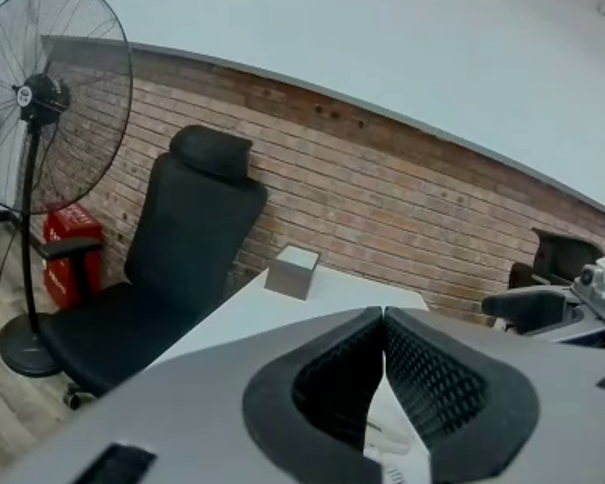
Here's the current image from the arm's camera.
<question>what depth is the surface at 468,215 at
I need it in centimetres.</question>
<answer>around 89.4 cm</answer>
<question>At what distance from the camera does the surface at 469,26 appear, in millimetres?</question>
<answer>around 587 mm</answer>
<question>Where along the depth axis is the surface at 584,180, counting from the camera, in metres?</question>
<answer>around 0.614 m</answer>
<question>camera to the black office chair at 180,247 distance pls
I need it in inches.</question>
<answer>around 38.2 in</answer>
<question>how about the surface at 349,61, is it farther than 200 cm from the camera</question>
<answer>no</answer>
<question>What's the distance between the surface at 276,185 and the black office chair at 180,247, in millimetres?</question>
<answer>around 452 mm</answer>
